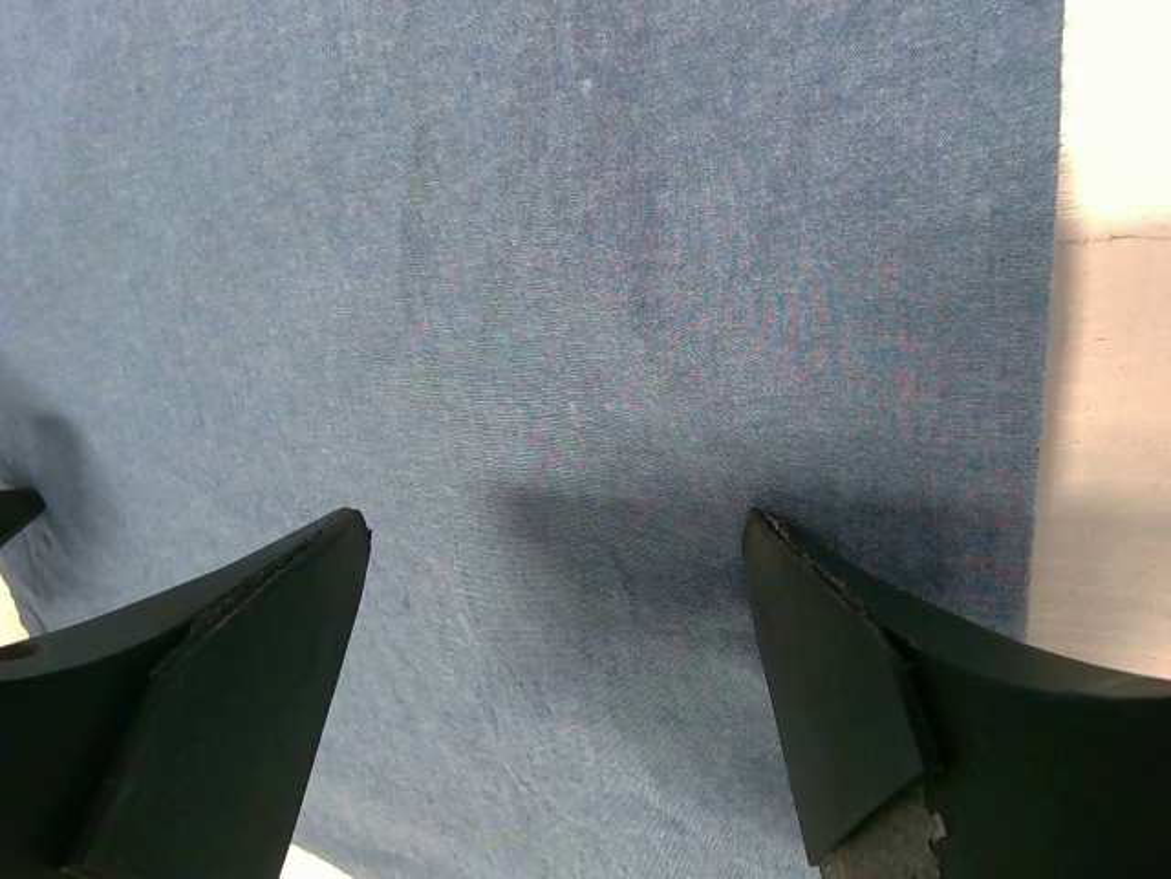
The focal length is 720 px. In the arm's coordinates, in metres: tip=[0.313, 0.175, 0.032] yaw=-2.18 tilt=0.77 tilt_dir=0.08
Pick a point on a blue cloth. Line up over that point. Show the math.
Blue cloth: pixel (551, 284)
Where the gripper would land: (596, 503)
Gap right in the picture ~ -0.011 m
Gap up in the picture ~ 0.049 m
Picture right, in the arm's axes = (cos(yaw), sin(yaw)) = (cos(-2.18), sin(-2.18)) = (-0.572, -0.820)
Picture up, in the arm's axes = (-sin(yaw), cos(yaw)) = (0.820, -0.572)
Move = gap right * picture right + gap up * picture up = -0.011 * (-0.572, -0.820) + 0.049 * (0.820, -0.572) = (0.046, -0.019) m
Goal = tip + move = (0.313, 0.175) + (0.046, -0.019) = (0.359, 0.156) m
Length of the move = sqrt(0.046**2 + (-0.019)**2) = 0.050 m
Lined up before the move (within 0.02 m)? 0.050 >= 0.02, so no
